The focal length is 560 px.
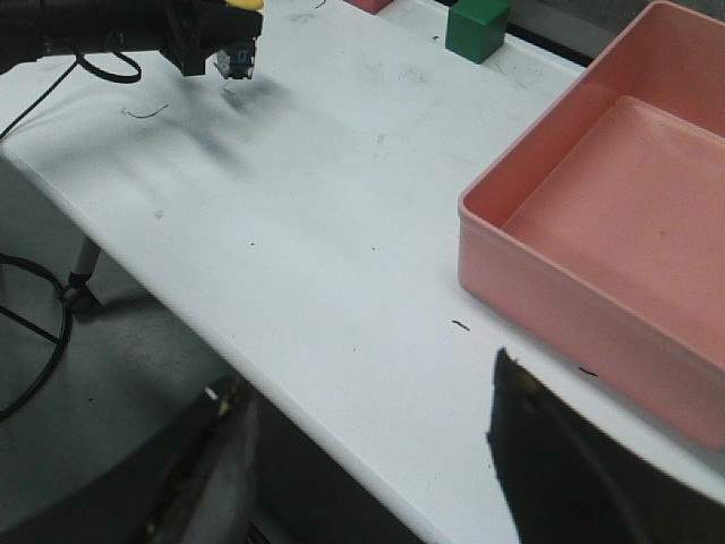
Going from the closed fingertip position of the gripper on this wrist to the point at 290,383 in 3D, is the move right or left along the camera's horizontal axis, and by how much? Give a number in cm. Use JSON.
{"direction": "left", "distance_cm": 5.4}

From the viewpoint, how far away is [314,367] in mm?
425

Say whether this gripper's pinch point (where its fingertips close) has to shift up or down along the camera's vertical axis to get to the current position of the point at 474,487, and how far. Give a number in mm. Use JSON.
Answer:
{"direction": "down", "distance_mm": 121}

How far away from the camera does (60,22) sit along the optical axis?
1.460 feet

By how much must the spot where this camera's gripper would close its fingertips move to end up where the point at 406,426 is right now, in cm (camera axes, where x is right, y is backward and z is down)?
(3.1, -28.2, 8.8)

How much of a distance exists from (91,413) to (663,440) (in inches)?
44.12

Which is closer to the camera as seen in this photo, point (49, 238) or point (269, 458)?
point (269, 458)

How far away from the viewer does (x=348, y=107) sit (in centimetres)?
58.8

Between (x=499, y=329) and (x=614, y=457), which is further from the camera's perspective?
(x=499, y=329)

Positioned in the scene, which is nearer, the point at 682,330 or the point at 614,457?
the point at 614,457

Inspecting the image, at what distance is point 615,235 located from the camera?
48.0cm

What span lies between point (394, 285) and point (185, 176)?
233mm

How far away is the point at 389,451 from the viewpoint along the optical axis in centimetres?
38.8

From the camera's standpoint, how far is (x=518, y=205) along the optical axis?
1.623ft

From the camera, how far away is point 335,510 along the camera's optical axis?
1.056m

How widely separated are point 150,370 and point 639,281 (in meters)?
1.058

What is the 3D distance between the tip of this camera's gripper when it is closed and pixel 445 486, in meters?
0.290

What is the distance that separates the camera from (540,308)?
39.7 cm

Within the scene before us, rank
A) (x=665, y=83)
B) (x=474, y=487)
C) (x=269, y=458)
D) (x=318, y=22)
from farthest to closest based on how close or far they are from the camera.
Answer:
(x=269, y=458) → (x=318, y=22) → (x=665, y=83) → (x=474, y=487)

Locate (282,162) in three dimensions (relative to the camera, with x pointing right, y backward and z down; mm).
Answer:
(-75, -546, -94)

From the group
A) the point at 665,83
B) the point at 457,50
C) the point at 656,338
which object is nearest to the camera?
the point at 656,338

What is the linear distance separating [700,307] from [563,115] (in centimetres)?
18.6

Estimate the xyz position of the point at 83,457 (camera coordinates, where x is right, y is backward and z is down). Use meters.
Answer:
(-0.552, -1.126, 0.397)

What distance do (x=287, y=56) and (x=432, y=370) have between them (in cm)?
40.5

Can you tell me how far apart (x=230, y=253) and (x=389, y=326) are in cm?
15.4

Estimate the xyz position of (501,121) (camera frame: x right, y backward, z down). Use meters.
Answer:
(0.145, -0.569, -0.139)

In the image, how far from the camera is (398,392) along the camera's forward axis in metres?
0.412
